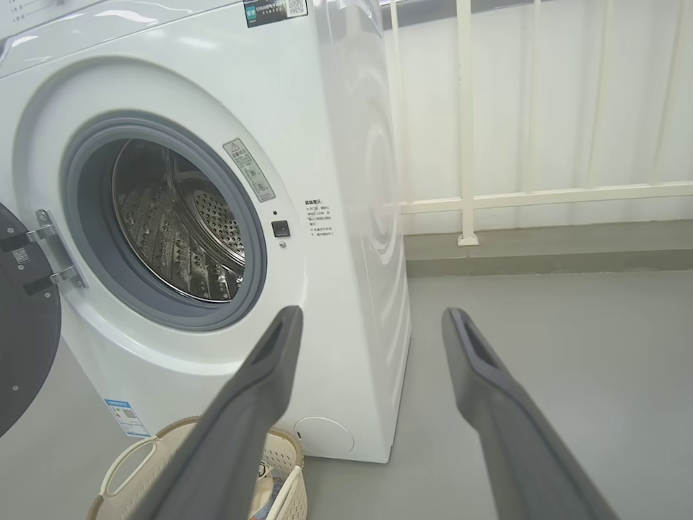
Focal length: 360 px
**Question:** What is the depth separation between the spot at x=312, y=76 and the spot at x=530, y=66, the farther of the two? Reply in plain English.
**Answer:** My estimate is 751 millimetres.

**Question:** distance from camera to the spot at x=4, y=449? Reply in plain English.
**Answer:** Maybe 839 millimetres.

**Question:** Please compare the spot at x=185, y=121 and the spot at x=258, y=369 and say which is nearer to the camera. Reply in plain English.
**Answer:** The spot at x=258, y=369 is closer.

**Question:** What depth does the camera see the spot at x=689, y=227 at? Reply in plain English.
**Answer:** The depth is 1164 millimetres.

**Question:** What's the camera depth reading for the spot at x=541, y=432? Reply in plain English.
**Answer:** About 63 millimetres from the camera.

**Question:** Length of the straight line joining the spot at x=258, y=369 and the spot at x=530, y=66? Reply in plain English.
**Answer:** Around 1374 millimetres, point to point.

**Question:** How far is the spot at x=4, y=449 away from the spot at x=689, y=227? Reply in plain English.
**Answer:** I'd say 2143 millimetres.

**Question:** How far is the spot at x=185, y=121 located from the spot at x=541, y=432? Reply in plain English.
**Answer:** Roughly 506 millimetres.

